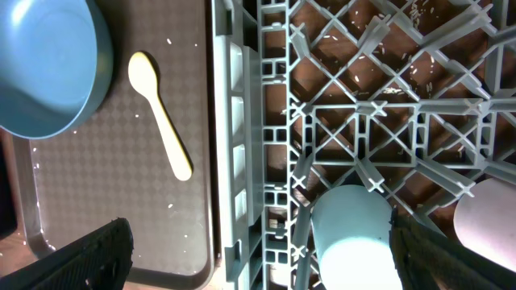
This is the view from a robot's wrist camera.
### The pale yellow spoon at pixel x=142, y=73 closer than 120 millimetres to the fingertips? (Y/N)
N

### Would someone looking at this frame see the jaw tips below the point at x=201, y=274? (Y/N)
N

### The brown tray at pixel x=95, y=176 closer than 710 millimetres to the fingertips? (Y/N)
Y

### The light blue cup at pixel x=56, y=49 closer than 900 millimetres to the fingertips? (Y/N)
Y

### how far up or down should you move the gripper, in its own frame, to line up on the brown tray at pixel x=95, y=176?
113 millimetres down

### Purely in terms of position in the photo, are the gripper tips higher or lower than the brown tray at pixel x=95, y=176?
lower

